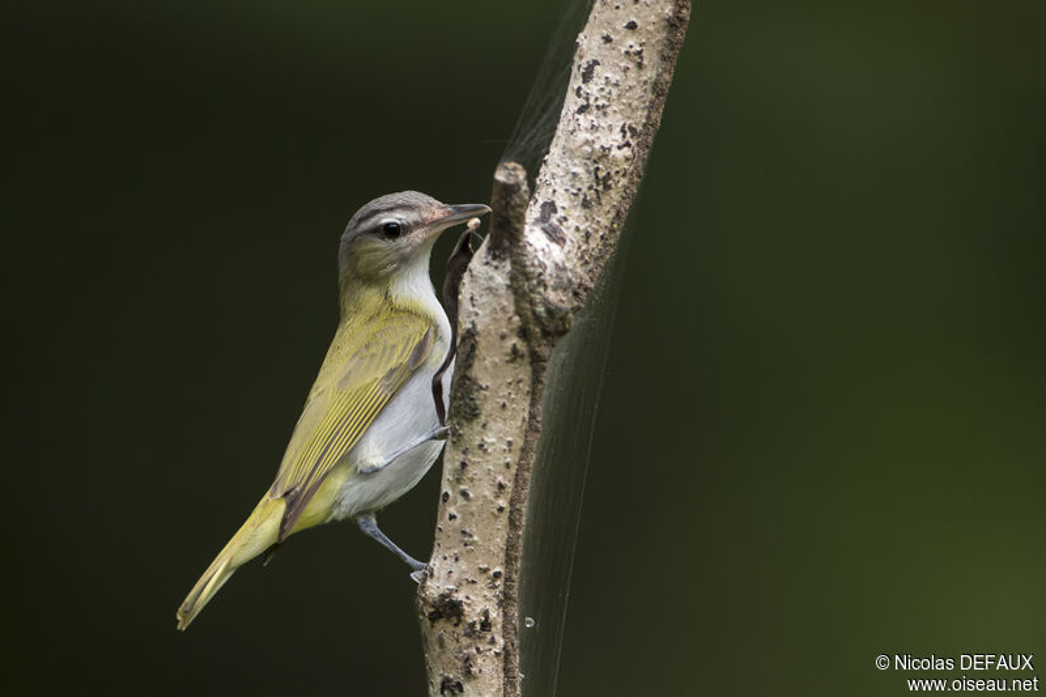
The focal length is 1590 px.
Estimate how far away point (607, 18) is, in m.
0.297
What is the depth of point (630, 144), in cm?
29.5
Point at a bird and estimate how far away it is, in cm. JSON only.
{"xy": [361, 391], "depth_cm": 39.0}
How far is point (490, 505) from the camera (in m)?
0.290
